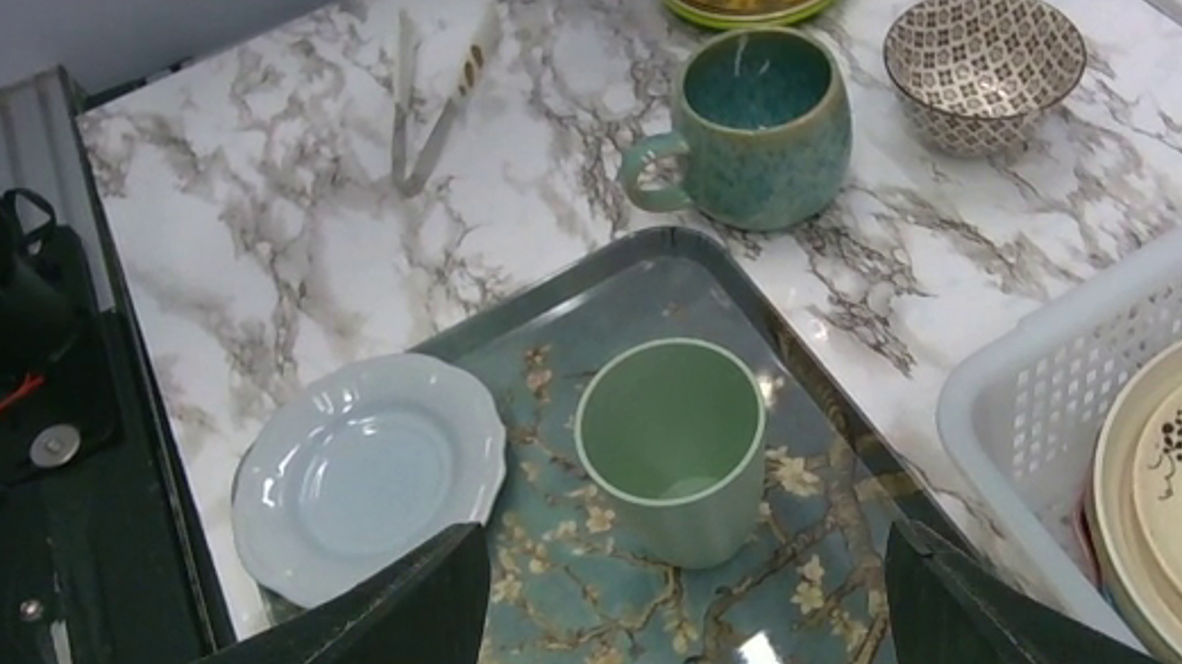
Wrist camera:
Operator: Is the horizontal gap from the speckled bowl at x=978, y=57 to the left edge bigger than half the image width?
Robot: yes
Operator: A hand reaching in from which edge of the photo is less likely to knock the speckled bowl at x=978, y=57, left or right?
Robot: left
